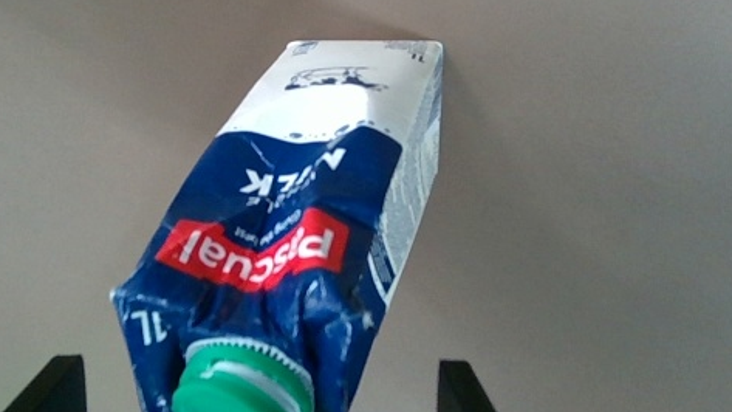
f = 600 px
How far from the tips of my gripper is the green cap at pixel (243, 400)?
45 millimeters
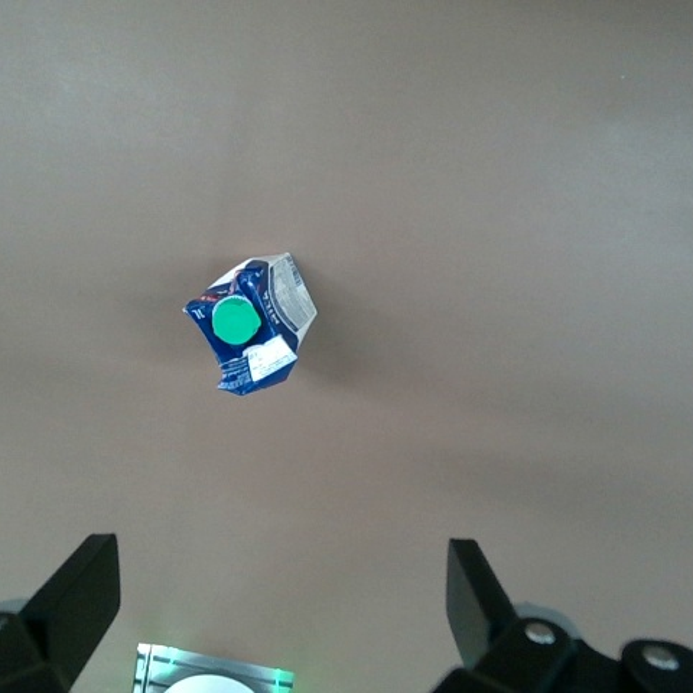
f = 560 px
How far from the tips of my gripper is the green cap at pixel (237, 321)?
244 millimeters
